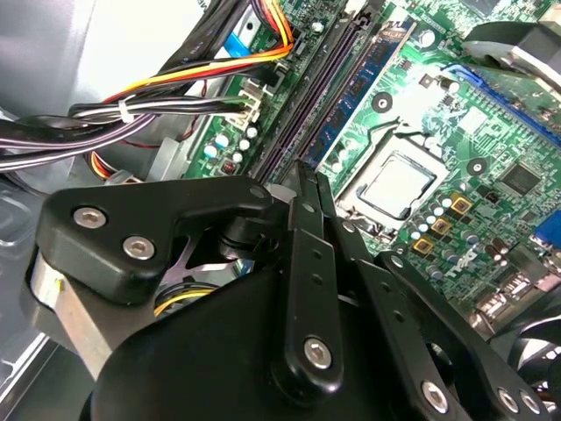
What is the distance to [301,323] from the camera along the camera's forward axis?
2.74 inches

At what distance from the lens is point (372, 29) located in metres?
0.17

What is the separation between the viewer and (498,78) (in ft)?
0.51

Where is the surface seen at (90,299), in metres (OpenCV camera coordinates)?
(-0.039, 0.019, 0.071)

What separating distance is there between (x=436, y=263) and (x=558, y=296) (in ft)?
0.24

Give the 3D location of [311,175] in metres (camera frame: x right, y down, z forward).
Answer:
(0.015, -0.015, 0.163)

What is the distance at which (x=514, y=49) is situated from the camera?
0.13 m

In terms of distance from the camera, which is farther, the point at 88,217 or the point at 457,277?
the point at 457,277

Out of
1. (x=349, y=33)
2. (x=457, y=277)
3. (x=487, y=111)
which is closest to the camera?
(x=349, y=33)

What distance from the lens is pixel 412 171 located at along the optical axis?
0.21 m

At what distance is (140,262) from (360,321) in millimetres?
56

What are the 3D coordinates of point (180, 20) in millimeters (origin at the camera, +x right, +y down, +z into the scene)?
(-57, -107, 197)

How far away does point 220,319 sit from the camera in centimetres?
7.1

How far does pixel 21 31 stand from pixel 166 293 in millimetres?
178

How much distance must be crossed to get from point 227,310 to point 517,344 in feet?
0.70

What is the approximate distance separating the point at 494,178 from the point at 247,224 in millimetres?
185

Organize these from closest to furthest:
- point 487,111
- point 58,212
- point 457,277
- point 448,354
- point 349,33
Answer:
1. point 58,212
2. point 448,354
3. point 349,33
4. point 487,111
5. point 457,277

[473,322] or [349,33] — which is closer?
[349,33]

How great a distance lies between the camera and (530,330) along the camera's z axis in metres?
0.20

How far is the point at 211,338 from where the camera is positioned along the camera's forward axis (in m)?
0.07

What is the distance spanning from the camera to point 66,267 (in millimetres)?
72

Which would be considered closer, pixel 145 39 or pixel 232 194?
pixel 232 194

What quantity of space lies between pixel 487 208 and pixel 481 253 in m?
0.04
